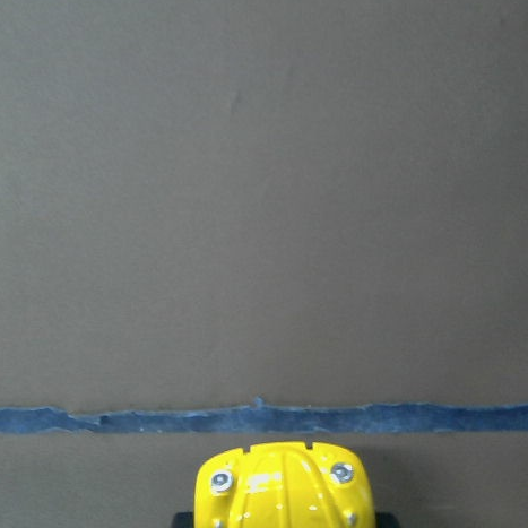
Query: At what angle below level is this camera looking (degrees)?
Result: 87
